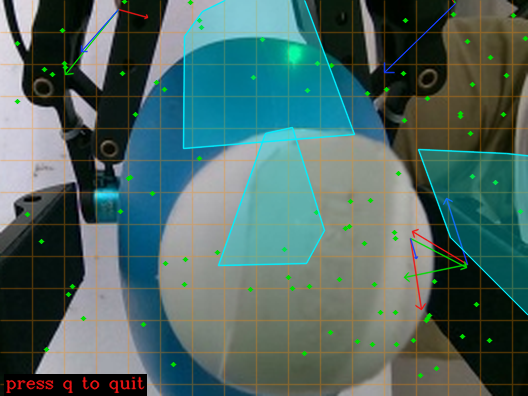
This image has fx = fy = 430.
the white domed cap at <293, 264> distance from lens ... 0.04 m
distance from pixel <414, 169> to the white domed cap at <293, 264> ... 0.47 m
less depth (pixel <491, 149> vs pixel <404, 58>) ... Pixel <404, 58>
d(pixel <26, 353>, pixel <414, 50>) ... 0.13 m
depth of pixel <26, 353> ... 0.07 m
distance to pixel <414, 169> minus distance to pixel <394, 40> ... 0.34 m
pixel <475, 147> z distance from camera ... 0.46 m
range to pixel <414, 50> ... 0.14 m
